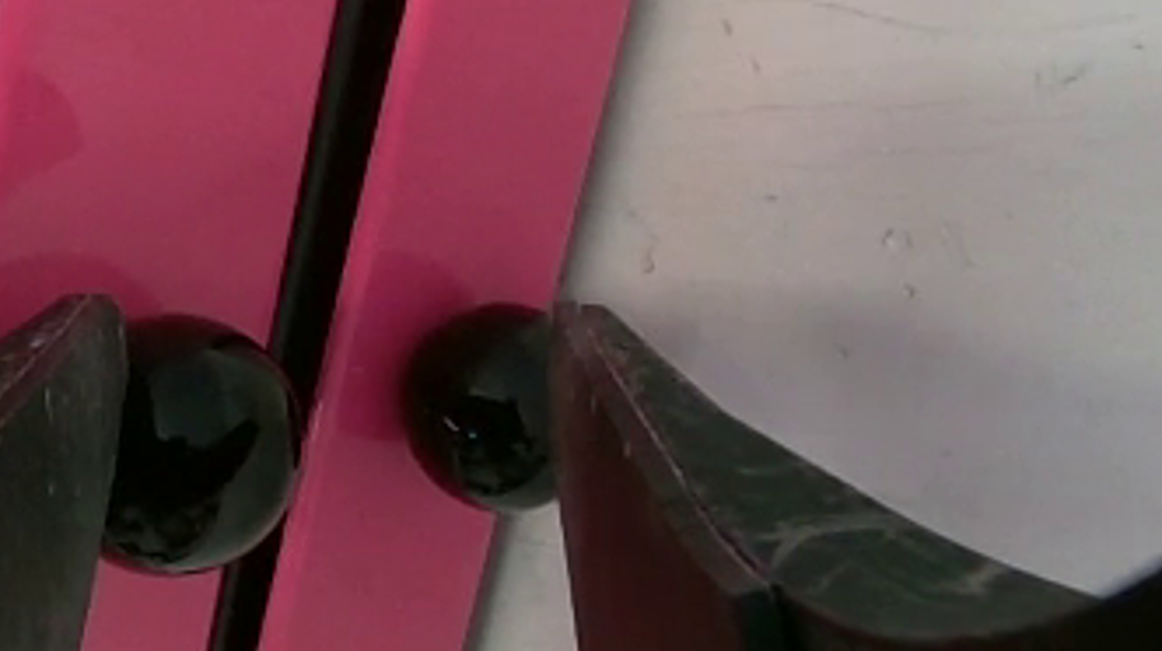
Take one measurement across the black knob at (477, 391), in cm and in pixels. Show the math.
Actual size ≈ 2.8 cm
Edges: (474, 314), (483, 506)
Size in the image = √((483 - 474)² + (506 - 314)²) = 192 px
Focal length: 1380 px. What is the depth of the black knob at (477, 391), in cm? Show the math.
Distance from the camera = focal length · actual size / size in the image = 1380 · 2.8 / 192 = 20.1 cm
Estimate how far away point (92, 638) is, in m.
0.179
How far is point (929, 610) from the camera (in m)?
0.066
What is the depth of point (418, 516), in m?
0.221
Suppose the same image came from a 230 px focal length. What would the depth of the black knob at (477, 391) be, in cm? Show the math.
Distance from the camera = focal length · actual size / size in the image = 230 · 2.8 / 192 = 3.4 cm
